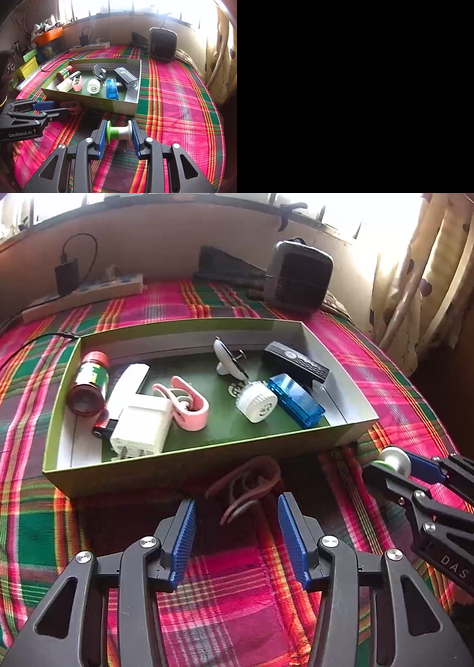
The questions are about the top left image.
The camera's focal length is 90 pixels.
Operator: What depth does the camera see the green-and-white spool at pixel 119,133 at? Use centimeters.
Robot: 10.5 centimeters
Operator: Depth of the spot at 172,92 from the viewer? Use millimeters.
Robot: 188 millimeters
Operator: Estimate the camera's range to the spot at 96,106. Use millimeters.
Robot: 160 millimeters
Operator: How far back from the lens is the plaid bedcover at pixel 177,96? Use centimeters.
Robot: 18.0 centimeters
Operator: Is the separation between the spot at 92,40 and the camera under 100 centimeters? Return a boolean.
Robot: true
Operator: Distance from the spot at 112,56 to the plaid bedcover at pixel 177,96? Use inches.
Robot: 10.6 inches
